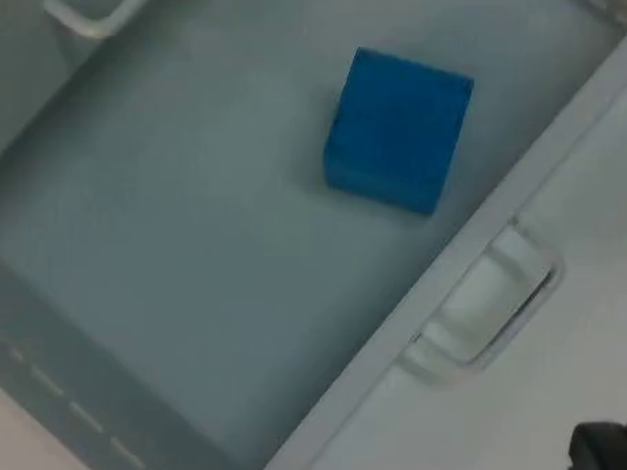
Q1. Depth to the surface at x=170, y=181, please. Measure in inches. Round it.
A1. 16 inches

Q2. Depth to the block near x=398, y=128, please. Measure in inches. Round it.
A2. 14 inches

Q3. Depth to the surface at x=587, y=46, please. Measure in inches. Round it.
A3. 16 inches

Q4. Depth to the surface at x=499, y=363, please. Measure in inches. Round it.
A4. 15 inches

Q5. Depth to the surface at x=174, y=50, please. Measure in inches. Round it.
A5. 17 inches

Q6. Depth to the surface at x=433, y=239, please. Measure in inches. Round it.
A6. 15 inches

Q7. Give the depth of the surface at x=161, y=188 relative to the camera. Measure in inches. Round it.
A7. 16 inches

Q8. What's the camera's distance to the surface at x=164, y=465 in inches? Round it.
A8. 15 inches

